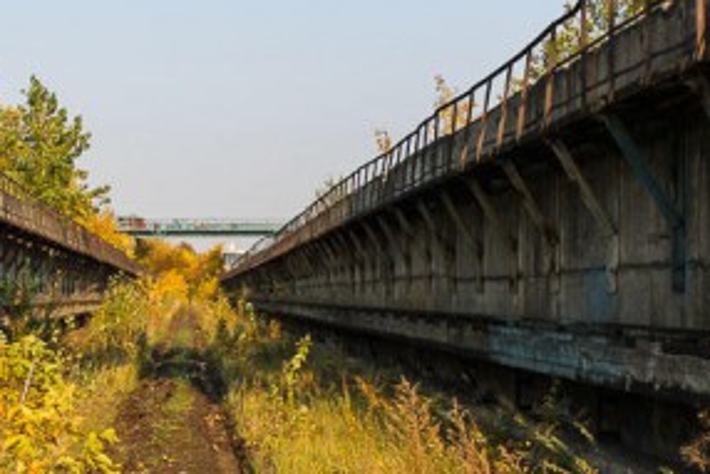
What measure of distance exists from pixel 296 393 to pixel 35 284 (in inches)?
313

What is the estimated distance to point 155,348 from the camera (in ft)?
120

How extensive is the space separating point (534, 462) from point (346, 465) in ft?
6.28

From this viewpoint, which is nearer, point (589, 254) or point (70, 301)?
point (589, 254)

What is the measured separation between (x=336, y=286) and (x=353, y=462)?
24.4 metres

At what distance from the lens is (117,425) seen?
16.1 metres

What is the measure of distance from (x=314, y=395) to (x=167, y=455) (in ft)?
15.5

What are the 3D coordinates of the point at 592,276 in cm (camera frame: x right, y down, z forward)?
(280, 50, 1303)

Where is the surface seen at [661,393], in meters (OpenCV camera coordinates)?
(2.35, 1.24, 8.46)

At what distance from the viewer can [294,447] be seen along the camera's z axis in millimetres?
11990

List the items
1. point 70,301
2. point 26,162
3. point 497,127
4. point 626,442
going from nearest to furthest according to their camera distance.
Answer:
point 626,442, point 497,127, point 70,301, point 26,162

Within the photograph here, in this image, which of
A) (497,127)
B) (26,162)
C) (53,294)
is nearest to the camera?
(497,127)

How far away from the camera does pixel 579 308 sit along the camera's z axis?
43.6 ft

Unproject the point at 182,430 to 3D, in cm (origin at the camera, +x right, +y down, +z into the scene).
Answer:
(-270, 305, 1583)

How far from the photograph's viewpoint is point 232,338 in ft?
120

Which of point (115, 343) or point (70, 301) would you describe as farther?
point (70, 301)

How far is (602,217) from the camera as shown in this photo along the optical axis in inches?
480

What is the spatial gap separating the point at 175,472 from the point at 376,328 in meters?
9.92

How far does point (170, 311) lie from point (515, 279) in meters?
59.5

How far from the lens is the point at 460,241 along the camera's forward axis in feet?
64.0

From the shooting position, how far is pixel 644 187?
11.1m

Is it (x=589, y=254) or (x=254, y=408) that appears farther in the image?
(x=254, y=408)

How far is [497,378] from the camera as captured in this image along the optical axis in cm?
1643
